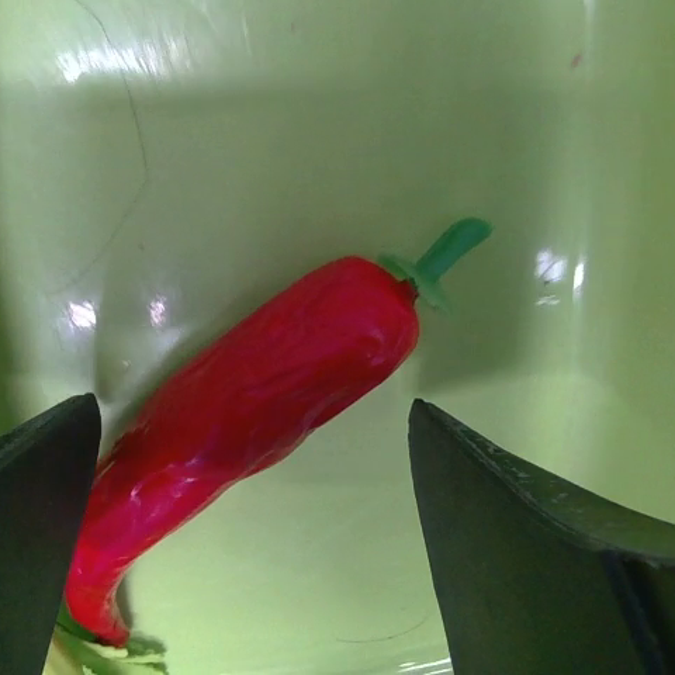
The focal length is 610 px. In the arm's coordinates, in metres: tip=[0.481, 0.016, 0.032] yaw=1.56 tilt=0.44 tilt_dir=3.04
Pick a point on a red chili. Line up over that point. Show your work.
Red chili: pixel (322, 343)
Spot straight below the gripper: (253, 412)
Offset right in the picture ≈ 0.015 m
Offset up in the picture ≈ 0.023 m
Picture right, in the arm's axes = (cos(yaw), sin(yaw)) = (cos(1.56), sin(1.56)) = (0.011, 1.000)
Picture up, in the arm's axes = (-sin(yaw), cos(yaw)) = (-1.000, 0.011)
Move = offset right × picture right + offset up × picture up = 0.015 × (0.011, 1.000) + 0.023 × (-1.000, 0.011) = (-0.023, 0.015) m
Target = tip + move = (0.481, 0.016) + (-0.023, 0.015) = (0.458, 0.031) m
Length of the move = √((-0.023)² + 0.015²) = 0.027 m
Lined up before moving (within 0.02 m)? 0.027 ≥ 0.02, so no
